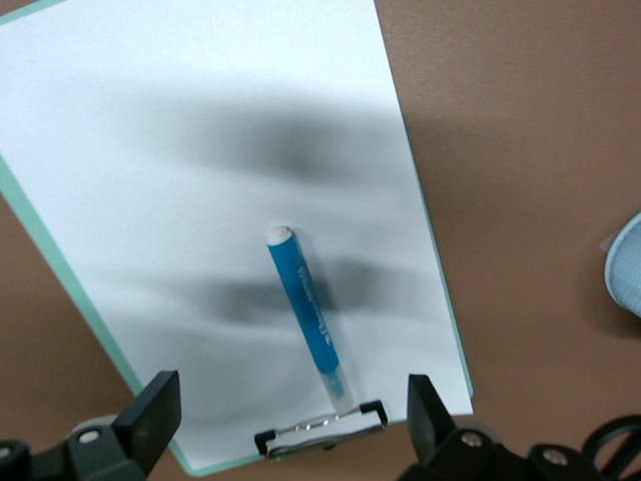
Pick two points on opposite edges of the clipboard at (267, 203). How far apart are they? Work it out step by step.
True size ≈ 22.3 cm
Edge pixels: (47, 260), (414, 166)
Size in pixels = √((414 − 47)² + (260 − 166)²) = 379 px
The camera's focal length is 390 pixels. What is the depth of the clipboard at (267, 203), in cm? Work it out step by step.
Distance from the camera = focal length × true size / size in pixels = 390 × 22.3 / 379 = 22.9 cm
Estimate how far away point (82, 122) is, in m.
0.20
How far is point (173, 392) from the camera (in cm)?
14.3
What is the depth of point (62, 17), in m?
0.19
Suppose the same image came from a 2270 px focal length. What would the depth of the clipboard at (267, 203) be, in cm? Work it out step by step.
Distance from the camera = focal length × true size / size in pixels = 2270 × 22.3 / 379 = 133.6 cm
